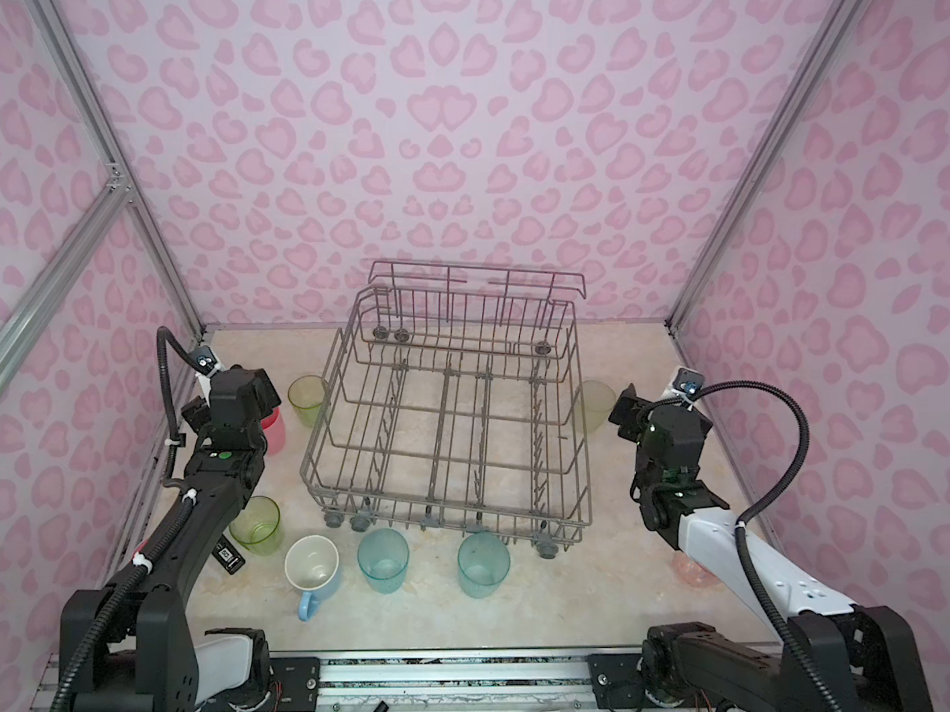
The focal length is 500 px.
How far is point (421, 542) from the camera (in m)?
0.888
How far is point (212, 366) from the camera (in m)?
0.699
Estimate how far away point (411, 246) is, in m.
1.101
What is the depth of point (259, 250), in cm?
110.4
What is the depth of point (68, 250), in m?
0.794
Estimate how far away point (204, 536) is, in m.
0.612
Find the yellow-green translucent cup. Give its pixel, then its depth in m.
(308, 408), 0.980 m
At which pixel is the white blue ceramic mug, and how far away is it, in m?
(308, 557), 0.781 m
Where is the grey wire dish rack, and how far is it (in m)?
(448, 394), 1.052 m
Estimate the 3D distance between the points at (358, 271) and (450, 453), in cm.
46.8
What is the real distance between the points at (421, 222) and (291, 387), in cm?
43.6
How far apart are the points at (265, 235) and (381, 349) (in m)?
0.349
